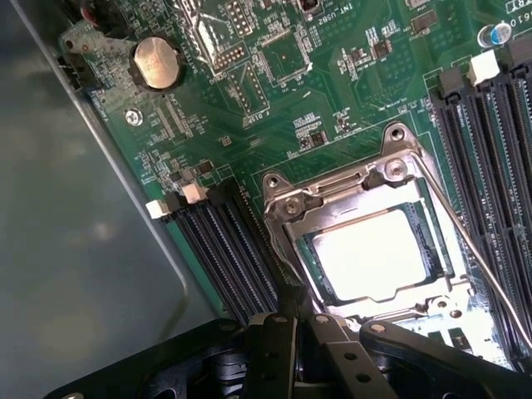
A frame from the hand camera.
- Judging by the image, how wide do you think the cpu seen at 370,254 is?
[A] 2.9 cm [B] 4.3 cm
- B
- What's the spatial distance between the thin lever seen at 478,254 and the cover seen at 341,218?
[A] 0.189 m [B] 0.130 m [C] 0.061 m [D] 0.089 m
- C
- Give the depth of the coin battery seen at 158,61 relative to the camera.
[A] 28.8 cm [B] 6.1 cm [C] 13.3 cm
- C
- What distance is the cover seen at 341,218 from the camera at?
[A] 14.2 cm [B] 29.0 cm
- A
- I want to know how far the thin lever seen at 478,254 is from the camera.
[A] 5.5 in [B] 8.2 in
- A
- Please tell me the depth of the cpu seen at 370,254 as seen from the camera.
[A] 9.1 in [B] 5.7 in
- B
